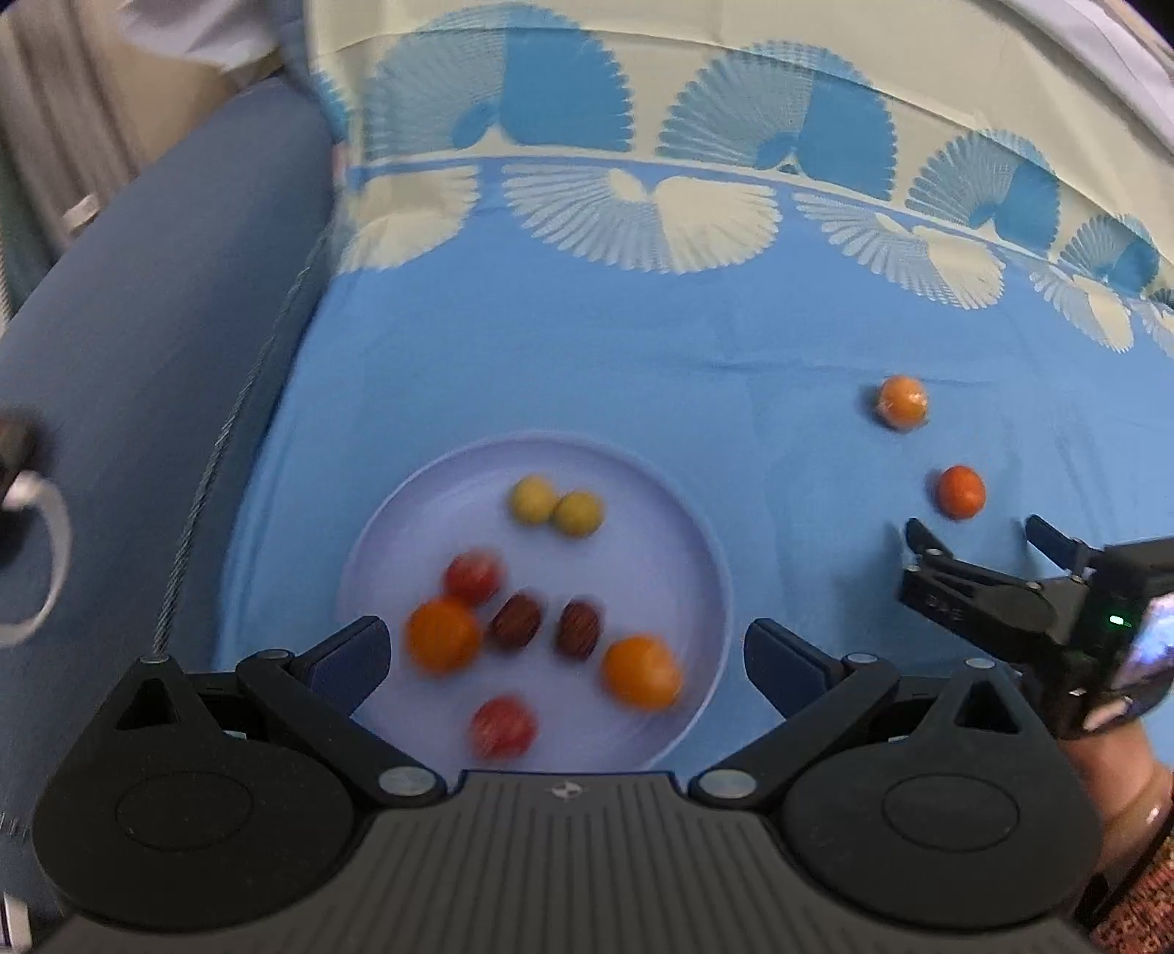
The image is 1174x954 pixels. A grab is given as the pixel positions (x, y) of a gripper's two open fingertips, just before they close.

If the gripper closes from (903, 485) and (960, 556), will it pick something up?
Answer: No

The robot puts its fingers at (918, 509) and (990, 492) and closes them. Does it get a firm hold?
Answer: Yes

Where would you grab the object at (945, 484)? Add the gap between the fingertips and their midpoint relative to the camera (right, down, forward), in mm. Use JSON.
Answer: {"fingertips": [[930, 465], [980, 531]], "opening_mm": 60, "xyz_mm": [268, 6, 312]}

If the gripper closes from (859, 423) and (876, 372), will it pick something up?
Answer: No

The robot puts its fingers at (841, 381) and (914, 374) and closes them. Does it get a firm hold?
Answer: No

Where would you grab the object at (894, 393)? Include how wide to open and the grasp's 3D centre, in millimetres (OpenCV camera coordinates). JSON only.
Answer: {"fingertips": [[865, 385], [932, 438]], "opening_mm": 65, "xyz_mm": [241, -57, 347]}

